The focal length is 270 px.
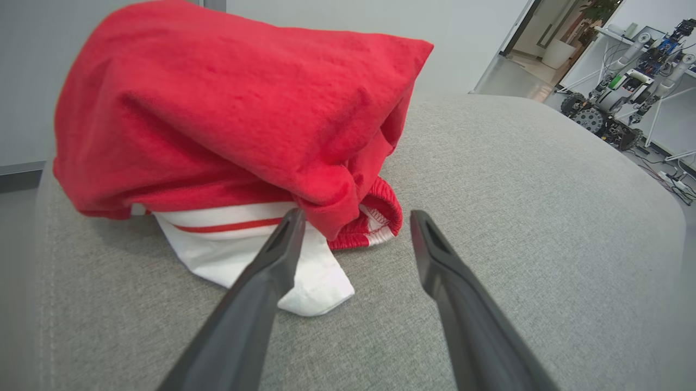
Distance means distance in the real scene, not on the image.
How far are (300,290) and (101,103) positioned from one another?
0.122 metres

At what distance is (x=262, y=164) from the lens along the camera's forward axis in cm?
10.9

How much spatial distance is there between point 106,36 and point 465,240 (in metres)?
0.264

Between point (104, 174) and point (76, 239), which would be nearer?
point (104, 174)

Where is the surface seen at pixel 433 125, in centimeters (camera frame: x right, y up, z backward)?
(11.9, 9.8, -36.9)

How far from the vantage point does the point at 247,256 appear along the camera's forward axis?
5.46 inches

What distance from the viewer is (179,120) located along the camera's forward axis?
102 millimetres

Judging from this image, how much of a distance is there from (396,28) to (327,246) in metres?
0.706

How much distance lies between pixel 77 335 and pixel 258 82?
164 mm

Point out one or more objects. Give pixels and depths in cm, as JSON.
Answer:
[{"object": "clothing", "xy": [234, 108], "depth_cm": 10.7}]

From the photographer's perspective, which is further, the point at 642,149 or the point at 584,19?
the point at 584,19

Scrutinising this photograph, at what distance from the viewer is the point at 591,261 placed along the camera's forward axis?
262 mm

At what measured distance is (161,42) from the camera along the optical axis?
0.112 metres

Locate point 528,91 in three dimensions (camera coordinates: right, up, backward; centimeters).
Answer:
(194.0, 112.4, -280.1)

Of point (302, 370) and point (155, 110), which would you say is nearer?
point (155, 110)

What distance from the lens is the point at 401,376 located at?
142mm

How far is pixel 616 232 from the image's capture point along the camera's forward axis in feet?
1.037

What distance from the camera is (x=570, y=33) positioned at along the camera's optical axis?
11.472 feet
